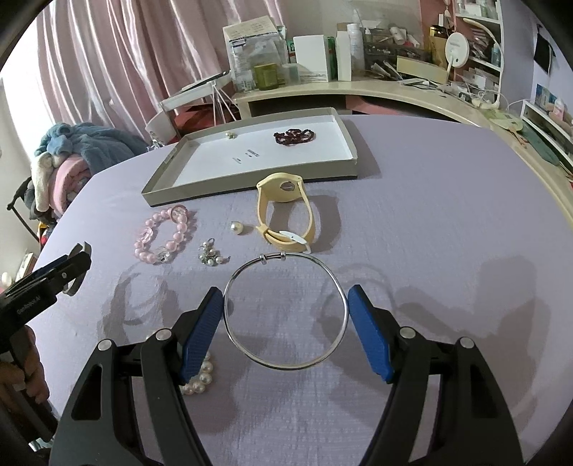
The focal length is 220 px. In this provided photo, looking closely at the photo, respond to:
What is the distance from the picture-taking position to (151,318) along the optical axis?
0.172 meters

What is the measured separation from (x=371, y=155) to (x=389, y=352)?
0.273 m

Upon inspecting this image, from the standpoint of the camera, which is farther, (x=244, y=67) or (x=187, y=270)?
(x=244, y=67)

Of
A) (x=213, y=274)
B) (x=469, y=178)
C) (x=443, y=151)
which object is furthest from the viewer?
(x=443, y=151)

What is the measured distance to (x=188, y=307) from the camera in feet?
0.575

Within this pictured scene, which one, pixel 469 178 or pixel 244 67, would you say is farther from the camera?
pixel 244 67

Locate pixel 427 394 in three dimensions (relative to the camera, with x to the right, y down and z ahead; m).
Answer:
(0.099, 0.112, 0.098)

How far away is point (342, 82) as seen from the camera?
623mm

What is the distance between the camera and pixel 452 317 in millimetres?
129

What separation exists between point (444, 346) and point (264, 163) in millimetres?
289

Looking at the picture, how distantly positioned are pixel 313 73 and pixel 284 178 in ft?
2.170

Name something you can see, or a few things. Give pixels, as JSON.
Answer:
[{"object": "white pearl bracelet", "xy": [198, 380]}, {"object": "thin silver hoop bangle", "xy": [322, 358]}]

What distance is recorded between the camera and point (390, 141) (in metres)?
0.295

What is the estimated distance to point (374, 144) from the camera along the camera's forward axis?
292 millimetres

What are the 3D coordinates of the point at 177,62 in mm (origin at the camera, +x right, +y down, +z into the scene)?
(-531, -838, 741)

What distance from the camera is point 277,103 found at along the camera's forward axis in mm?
695

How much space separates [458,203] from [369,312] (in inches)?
8.34

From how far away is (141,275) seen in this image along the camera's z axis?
0.206 m
